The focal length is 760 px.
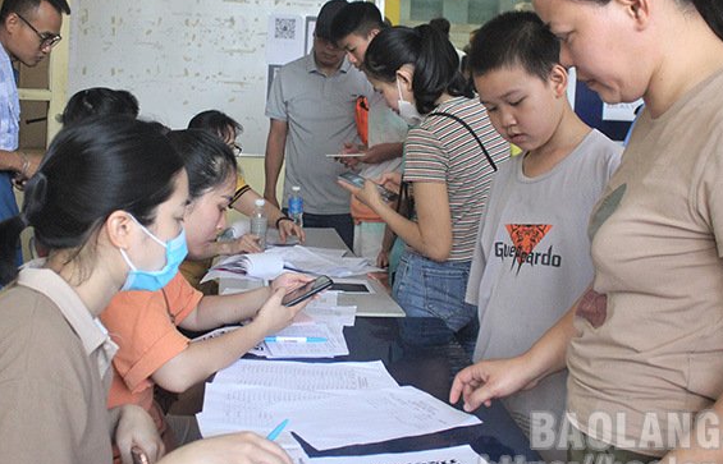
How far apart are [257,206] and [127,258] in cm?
190

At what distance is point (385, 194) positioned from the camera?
2.60 meters

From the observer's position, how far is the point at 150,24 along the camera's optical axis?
4186 mm

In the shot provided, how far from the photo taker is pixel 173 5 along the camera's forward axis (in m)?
4.19

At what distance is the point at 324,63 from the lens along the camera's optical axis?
3.47 metres

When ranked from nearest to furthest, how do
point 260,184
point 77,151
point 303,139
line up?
1. point 77,151
2. point 303,139
3. point 260,184

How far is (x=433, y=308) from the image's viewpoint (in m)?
2.03

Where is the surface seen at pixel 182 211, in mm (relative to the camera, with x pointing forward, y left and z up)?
(1156, 272, 31)

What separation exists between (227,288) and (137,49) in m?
2.58

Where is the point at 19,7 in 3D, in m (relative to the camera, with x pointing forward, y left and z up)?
(2.39, 1.09, 0.72)

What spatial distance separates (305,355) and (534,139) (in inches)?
24.2

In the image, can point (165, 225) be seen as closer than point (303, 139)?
Yes

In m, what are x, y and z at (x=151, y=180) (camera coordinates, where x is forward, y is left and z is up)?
(1.08, 0.30, 0.07)

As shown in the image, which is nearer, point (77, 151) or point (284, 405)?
point (77, 151)

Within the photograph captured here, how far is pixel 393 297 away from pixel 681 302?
1.33m

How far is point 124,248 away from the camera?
1081 mm

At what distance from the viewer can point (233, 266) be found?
2.29 m

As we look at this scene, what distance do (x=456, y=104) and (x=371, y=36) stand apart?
1015 millimetres

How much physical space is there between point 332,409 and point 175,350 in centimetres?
35

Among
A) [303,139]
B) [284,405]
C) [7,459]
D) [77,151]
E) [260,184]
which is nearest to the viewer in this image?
[7,459]

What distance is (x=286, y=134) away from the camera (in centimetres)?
369

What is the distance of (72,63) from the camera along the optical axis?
4.16m

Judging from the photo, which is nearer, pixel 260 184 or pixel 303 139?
pixel 303 139
